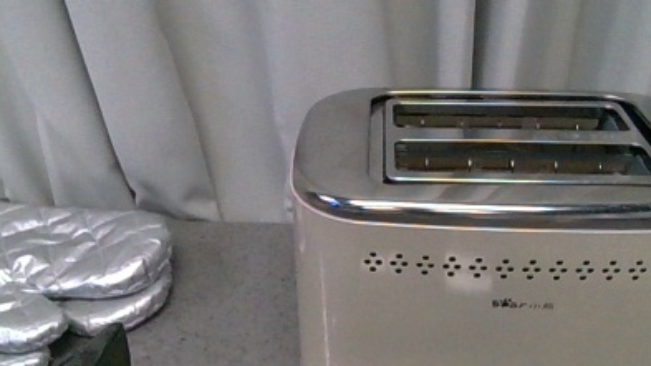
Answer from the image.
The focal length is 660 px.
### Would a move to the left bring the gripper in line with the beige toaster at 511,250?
No.

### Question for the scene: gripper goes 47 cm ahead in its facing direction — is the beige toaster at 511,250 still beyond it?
No.

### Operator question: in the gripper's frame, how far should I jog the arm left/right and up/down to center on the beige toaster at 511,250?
7.9 cm right and 11.8 cm down.

